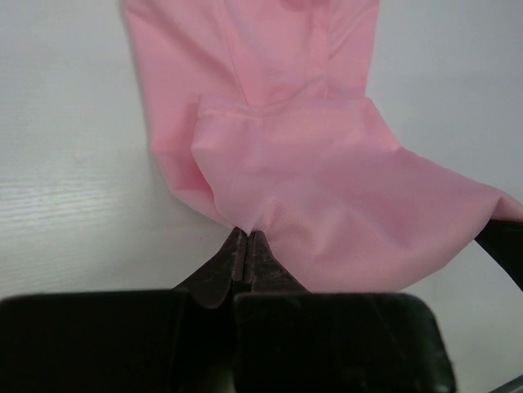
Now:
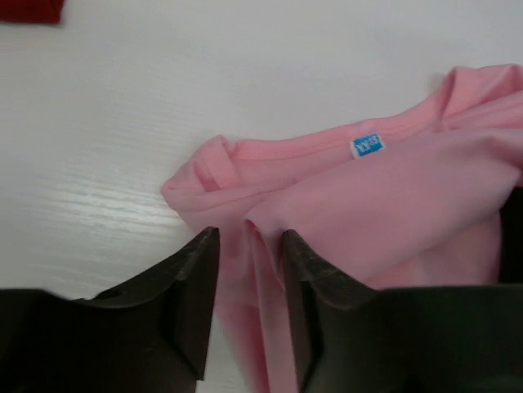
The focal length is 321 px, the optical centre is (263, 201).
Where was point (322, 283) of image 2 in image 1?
on the gripper
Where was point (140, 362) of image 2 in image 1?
on the gripper
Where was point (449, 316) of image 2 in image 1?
on the gripper
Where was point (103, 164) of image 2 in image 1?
out of view
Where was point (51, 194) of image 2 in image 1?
out of view
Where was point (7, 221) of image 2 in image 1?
out of view
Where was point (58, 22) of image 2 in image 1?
out of view
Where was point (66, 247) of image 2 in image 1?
out of view
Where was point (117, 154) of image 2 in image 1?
out of view
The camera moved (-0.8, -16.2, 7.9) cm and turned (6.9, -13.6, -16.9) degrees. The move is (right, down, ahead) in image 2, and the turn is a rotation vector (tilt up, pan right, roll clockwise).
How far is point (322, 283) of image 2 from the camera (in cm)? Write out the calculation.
Match in image 1: it moves with the camera, so can't triangulate
Estimated depth ≈ 8.4 cm
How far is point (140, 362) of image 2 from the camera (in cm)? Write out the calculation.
Match in image 1: it moves with the camera, so can't triangulate
Estimated depth ≈ 6.1 cm
